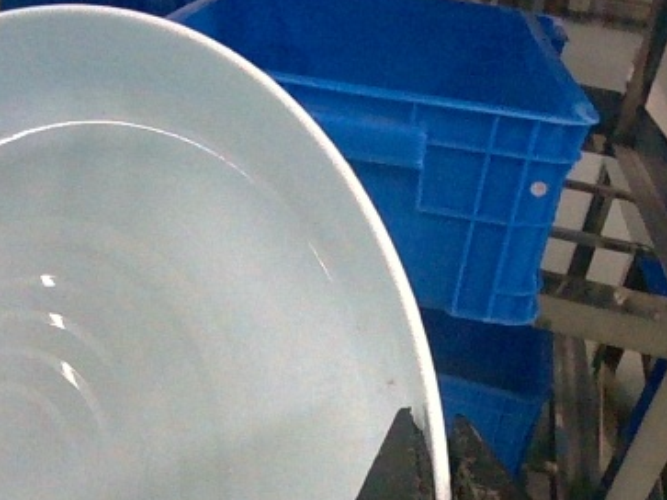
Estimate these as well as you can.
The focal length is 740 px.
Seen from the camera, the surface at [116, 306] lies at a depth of 137 mm.
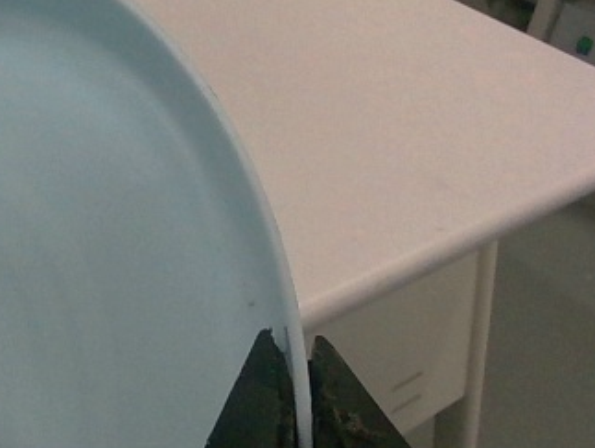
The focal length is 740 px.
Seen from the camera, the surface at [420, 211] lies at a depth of 572 mm.
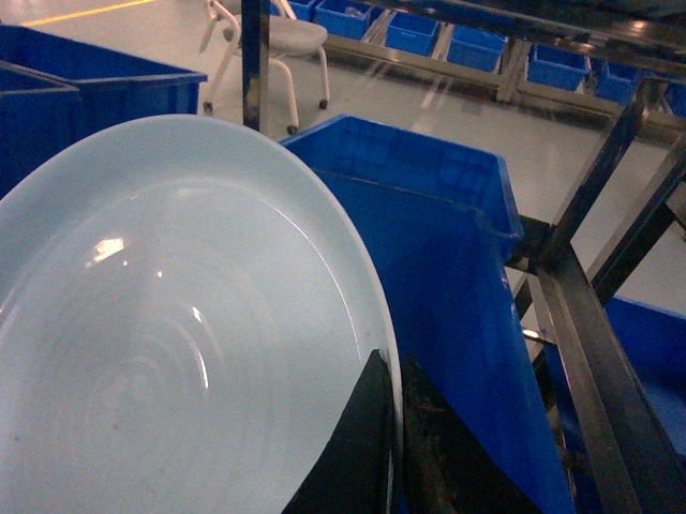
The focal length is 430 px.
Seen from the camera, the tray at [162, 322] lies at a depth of 134 mm.
